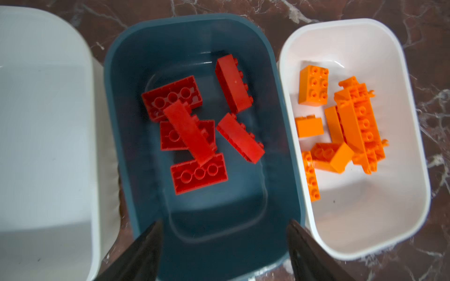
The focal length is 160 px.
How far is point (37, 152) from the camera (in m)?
0.185
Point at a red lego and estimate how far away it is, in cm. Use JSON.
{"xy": [228, 74], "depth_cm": 19.0}
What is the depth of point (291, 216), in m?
0.173
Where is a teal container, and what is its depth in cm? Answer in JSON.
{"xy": [225, 221], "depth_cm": 21.3}
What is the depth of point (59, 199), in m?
0.186
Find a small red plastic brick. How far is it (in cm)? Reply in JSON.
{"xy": [230, 129], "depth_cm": 18.8}
